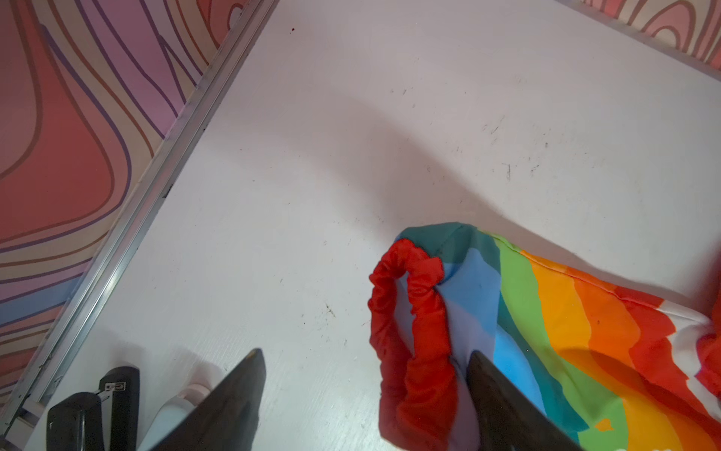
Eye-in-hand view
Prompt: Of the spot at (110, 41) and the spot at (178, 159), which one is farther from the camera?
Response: the spot at (178, 159)

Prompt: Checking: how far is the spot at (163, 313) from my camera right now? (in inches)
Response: 9.4 in

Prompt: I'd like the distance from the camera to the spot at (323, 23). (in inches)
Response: 11.3 in

